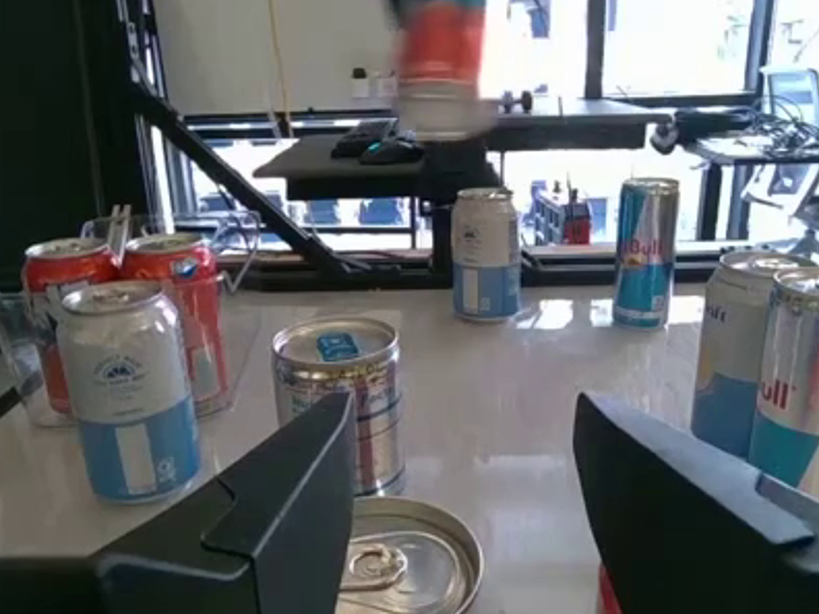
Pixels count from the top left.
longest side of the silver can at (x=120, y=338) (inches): 5
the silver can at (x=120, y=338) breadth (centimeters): 6
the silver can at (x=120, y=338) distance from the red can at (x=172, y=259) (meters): 0.10
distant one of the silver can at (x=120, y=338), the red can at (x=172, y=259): red can
